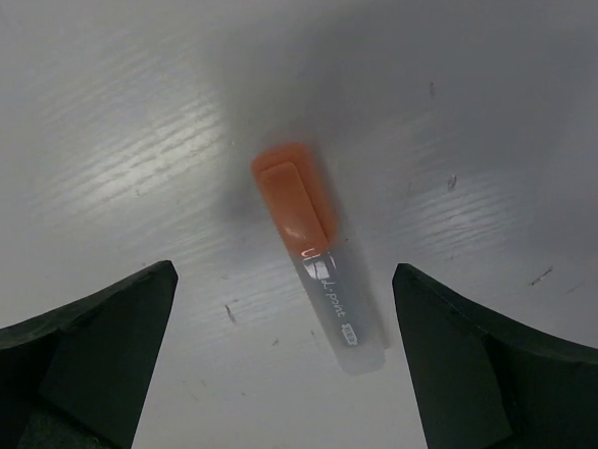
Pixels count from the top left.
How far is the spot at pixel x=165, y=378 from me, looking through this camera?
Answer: 22.1 centimeters
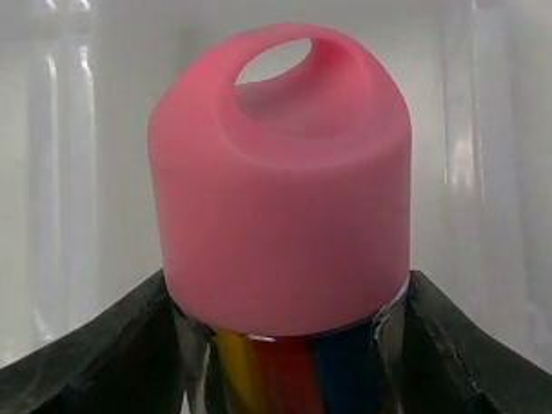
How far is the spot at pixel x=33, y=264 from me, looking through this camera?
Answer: 19.5 centimeters
